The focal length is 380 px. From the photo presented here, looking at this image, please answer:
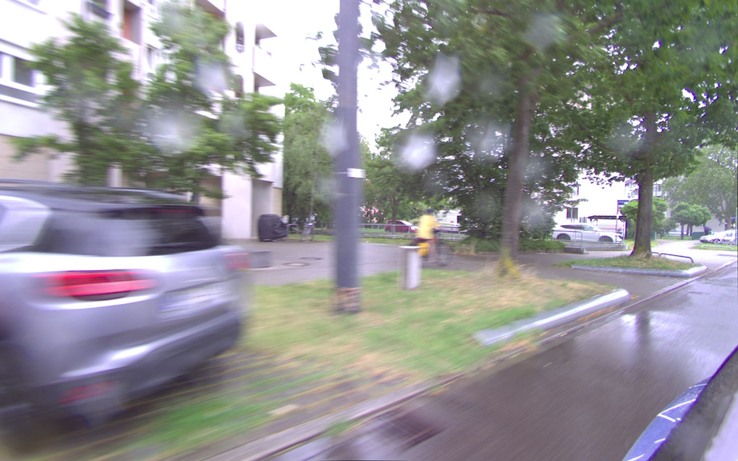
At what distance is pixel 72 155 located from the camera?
10775 millimetres

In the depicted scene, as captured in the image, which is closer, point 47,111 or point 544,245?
point 47,111

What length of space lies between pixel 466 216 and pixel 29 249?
15966mm

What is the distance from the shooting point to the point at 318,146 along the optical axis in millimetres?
21802

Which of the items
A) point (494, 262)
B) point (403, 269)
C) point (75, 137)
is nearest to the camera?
point (403, 269)

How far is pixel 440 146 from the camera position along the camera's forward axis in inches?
625

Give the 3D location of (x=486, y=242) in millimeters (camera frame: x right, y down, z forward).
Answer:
(5282, 704, 16535)

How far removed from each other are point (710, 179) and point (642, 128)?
79.8 metres

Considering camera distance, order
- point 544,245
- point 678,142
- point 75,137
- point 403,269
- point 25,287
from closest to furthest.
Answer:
point 25,287 < point 403,269 < point 75,137 < point 678,142 < point 544,245

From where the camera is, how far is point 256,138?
9903 millimetres

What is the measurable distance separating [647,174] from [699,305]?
8875 millimetres

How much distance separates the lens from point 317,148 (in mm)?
22454

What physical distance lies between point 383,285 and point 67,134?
10.0 metres

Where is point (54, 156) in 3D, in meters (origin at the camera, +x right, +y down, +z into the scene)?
(-7.68, -1.66, 9.45)

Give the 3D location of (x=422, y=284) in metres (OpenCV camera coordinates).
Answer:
(1.12, 1.07, 7.31)

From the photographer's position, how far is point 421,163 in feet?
54.1

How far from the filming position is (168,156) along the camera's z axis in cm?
955

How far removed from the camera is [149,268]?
2546 millimetres

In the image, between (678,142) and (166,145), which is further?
(678,142)

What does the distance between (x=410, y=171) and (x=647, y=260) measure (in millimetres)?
9529

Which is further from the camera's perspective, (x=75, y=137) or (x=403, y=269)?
(x=75, y=137)

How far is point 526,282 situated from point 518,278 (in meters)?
0.26

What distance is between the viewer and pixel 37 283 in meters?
2.29
